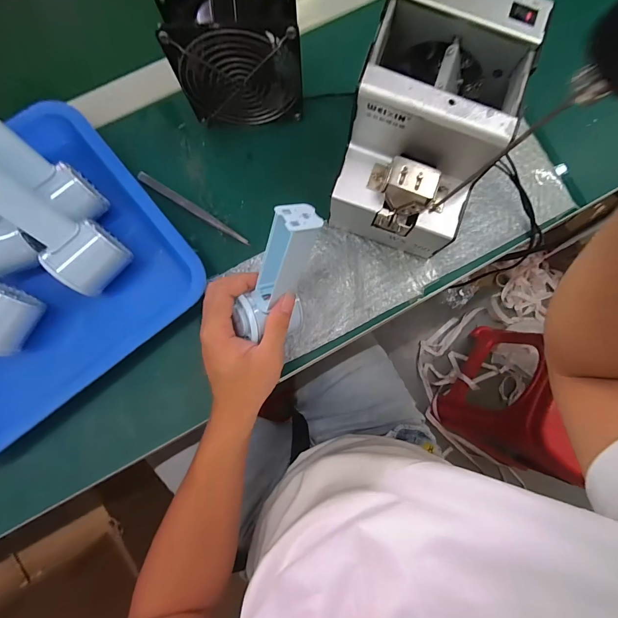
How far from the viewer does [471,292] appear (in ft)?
3.558

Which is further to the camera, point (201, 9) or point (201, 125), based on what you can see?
point (201, 125)

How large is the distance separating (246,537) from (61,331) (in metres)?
0.337

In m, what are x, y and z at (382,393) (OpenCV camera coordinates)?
(0.125, 0.139, 0.541)

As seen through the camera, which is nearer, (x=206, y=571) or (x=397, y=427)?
(x=206, y=571)

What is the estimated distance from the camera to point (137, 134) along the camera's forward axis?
0.404 m

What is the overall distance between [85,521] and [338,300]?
0.774 metres

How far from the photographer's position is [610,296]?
18.8 centimetres

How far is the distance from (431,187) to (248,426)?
274 millimetres

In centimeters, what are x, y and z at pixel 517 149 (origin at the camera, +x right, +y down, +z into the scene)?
(25.6, -19.2, 39.7)

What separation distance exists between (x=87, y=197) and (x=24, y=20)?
1004 mm

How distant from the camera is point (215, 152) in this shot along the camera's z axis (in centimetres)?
40.9

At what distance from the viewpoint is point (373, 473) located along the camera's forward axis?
13.19 inches

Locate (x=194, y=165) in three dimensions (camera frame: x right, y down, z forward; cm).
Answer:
(-12.7, -16.3, 40.7)

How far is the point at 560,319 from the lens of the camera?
0.753 feet

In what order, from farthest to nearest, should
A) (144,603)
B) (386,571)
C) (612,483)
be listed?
1. (144,603)
2. (386,571)
3. (612,483)

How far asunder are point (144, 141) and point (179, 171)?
1.92 inches

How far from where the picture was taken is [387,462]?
33.8 centimetres

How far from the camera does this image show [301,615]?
0.225 m

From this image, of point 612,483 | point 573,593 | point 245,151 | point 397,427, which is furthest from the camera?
point 397,427

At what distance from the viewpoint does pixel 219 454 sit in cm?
31.7

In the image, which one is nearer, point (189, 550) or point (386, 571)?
point (386, 571)

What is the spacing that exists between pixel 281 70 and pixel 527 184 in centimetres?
30.2
